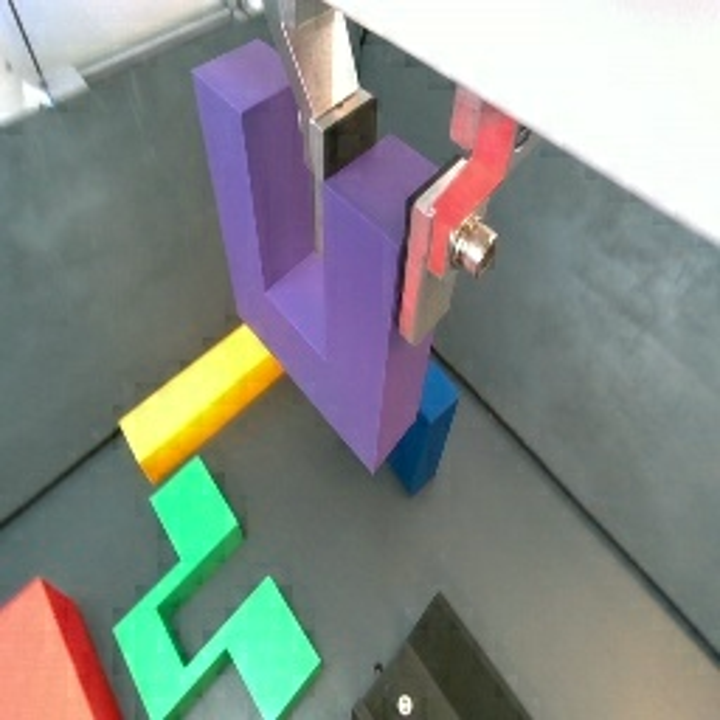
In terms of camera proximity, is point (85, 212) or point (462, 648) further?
point (85, 212)

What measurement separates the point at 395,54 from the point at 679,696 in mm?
473

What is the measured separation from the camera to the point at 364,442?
0.200m

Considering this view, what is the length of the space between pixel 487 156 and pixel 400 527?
311mm

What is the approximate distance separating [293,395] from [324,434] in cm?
4.6

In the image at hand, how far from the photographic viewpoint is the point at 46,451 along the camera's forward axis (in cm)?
37.3

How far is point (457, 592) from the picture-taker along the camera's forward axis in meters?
0.359

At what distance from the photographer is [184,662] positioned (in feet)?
1.024

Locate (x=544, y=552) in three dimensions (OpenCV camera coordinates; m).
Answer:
(0.165, 0.122, 0.375)

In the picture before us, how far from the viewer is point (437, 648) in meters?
0.321

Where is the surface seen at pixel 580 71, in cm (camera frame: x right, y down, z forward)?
(3.4, -3.2, 6.5)

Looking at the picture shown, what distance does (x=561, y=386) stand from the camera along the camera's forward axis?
39.8 cm

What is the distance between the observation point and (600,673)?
0.335 metres

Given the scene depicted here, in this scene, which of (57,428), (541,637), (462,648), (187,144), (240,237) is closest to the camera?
(240,237)

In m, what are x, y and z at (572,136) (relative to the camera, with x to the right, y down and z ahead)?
(0.035, -0.027, 0.069)

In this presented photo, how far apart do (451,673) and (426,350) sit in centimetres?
22.0

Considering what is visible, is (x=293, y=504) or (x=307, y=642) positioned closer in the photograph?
(x=307, y=642)

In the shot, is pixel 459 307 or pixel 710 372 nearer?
pixel 710 372

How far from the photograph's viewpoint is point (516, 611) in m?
0.354

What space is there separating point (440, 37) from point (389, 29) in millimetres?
10

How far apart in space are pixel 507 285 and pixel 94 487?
1.321ft

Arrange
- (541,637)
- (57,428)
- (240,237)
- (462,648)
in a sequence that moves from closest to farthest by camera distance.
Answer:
1. (240,237)
2. (462,648)
3. (541,637)
4. (57,428)

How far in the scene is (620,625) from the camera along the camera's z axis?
351mm
